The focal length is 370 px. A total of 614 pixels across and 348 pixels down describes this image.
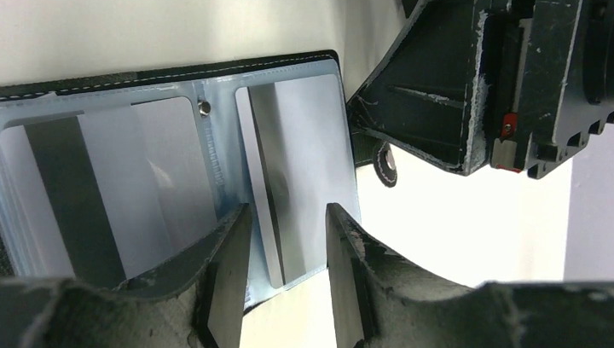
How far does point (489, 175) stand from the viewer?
32.6 centimetres

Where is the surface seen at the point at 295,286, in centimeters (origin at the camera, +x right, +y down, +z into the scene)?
(-0.6, 5.4, 17.9)

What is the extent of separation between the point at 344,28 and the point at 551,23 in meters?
0.110

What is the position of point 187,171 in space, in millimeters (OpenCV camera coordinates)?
(-43, -1, 129)

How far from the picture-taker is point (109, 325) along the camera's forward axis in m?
0.040

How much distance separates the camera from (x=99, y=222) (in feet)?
0.363

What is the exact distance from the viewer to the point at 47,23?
10.4 centimetres

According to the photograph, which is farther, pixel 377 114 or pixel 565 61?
pixel 377 114

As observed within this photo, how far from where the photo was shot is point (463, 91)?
0.132m

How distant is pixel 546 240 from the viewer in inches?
17.61

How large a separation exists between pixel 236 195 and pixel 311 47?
0.268ft

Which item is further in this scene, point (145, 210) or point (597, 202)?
point (597, 202)

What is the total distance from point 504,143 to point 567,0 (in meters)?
0.040

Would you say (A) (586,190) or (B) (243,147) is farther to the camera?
(A) (586,190)

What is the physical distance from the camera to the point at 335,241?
0.383 ft

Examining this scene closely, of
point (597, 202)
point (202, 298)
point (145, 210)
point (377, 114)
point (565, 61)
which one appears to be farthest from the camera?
point (597, 202)

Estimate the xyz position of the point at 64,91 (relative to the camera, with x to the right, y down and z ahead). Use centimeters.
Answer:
(-7.2, -2.4, 10.5)

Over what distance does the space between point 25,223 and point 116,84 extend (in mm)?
49

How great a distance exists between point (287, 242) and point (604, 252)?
588 mm

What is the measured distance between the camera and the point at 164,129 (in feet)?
0.404

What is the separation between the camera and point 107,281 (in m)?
0.113

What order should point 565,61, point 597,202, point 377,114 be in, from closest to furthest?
point 565,61 → point 377,114 → point 597,202

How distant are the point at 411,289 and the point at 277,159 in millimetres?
95
